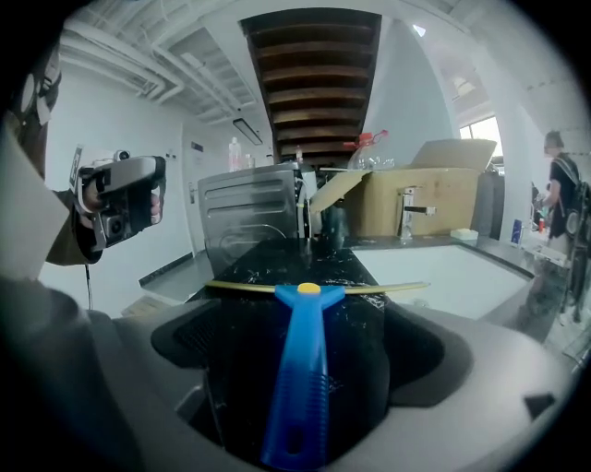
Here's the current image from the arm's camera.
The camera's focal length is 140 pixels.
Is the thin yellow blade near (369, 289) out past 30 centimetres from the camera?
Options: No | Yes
No
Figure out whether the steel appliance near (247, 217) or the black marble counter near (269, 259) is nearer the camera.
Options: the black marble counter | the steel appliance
the black marble counter
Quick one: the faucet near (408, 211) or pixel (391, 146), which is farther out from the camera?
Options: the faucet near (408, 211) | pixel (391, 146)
pixel (391, 146)
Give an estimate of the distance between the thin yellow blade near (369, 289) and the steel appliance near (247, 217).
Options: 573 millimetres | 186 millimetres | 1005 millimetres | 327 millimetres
573 millimetres
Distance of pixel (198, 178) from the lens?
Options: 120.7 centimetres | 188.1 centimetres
188.1 centimetres
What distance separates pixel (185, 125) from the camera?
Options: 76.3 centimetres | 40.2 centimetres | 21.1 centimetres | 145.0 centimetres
145.0 centimetres
